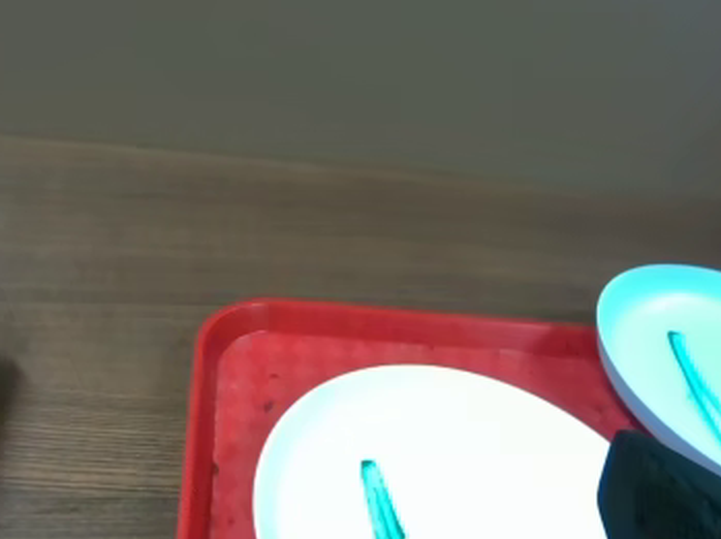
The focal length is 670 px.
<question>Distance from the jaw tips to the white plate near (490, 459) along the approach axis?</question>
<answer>roughly 0.173 meters</answer>
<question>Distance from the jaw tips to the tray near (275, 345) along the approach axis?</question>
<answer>roughly 0.245 meters</answer>
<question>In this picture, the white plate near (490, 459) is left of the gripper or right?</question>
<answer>right</answer>
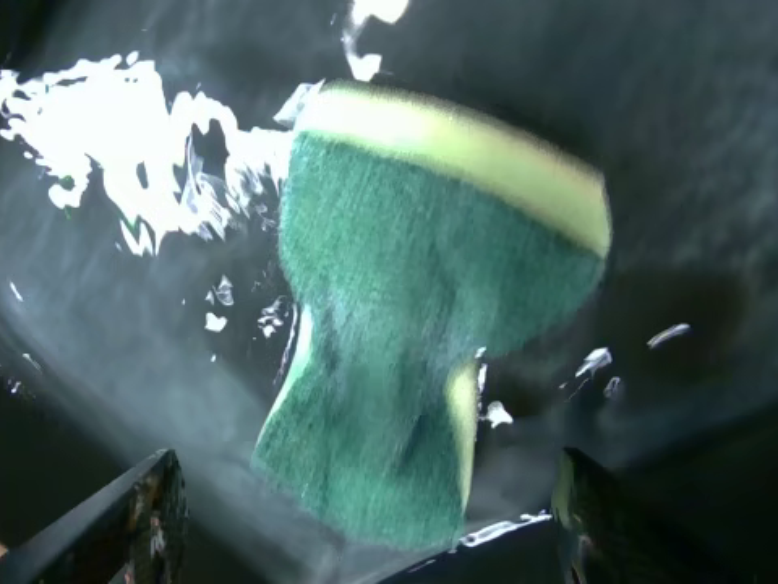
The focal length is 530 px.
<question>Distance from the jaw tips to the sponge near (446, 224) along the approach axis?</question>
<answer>roughly 0.007 meters</answer>
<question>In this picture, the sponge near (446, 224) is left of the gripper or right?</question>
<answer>right</answer>
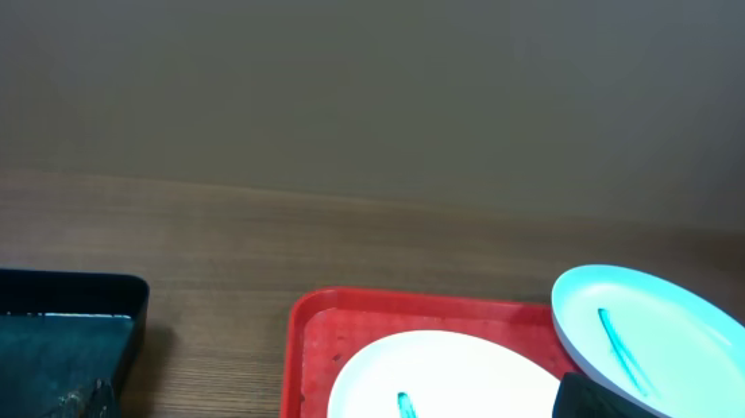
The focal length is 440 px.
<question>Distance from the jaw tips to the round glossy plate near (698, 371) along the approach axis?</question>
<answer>roughly 0.217 meters</answer>
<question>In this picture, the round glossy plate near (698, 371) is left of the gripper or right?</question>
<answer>right</answer>
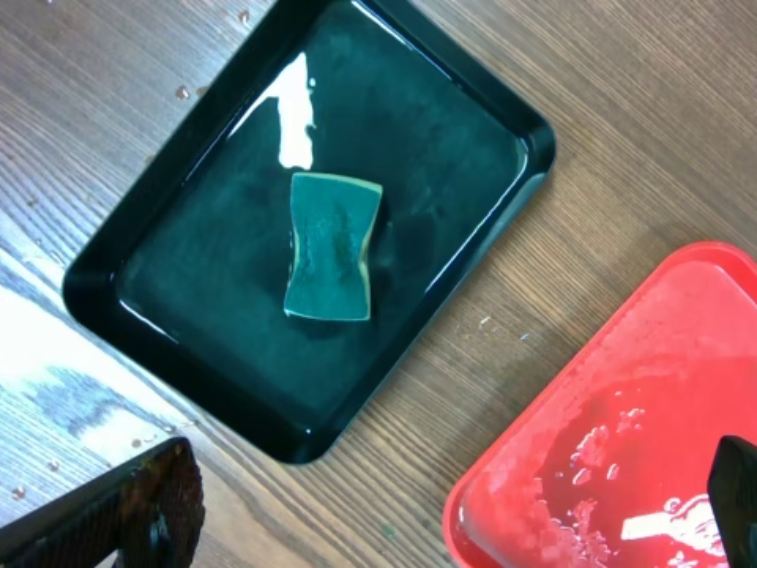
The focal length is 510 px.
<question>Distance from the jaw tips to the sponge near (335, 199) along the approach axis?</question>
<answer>roughly 0.234 meters</answer>
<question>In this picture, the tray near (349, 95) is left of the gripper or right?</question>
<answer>left</answer>
